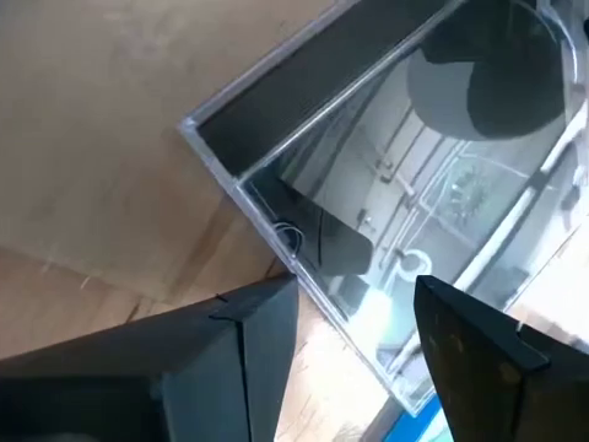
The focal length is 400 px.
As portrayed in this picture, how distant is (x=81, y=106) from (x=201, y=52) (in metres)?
0.023

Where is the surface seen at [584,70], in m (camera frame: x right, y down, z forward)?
(0.111, -0.057, 0.143)

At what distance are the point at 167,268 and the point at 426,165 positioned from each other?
0.079 metres

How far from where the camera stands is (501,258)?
16.1 centimetres

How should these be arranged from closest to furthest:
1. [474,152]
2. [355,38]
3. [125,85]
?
[125,85] < [355,38] < [474,152]

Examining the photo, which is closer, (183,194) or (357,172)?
(183,194)

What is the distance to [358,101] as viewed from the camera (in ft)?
0.323

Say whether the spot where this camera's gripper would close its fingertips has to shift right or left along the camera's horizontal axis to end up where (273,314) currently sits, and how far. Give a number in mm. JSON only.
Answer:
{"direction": "left", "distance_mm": 22}

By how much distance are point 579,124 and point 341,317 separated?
0.426 ft

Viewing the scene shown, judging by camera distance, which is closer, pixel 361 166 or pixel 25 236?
pixel 25 236

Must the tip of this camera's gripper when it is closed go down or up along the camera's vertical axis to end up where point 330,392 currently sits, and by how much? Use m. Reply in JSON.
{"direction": "down", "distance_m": 0.039}

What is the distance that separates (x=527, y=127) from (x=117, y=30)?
13.4 cm

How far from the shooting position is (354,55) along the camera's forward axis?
0.092 metres

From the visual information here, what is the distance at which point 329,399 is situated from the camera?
13.4 centimetres

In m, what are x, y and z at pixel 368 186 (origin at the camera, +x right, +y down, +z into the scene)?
(0.021, -0.010, 0.111)

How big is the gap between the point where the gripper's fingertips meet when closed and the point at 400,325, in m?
0.039

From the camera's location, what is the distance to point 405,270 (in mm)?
130

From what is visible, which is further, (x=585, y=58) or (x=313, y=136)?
(x=585, y=58)

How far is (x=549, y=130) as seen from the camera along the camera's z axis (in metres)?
0.146

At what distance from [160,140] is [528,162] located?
13.5cm

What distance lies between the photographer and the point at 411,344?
14.5 centimetres

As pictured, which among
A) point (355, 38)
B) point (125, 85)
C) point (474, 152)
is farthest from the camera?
point (474, 152)

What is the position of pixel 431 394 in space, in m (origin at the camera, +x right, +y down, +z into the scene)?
(0.060, 0.075, 0.168)

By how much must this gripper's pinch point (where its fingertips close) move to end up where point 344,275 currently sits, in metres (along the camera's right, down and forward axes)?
(-0.003, -0.003, 0.008)

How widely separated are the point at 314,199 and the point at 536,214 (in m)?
0.117

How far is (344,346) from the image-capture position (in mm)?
126

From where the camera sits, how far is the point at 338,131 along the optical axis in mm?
99
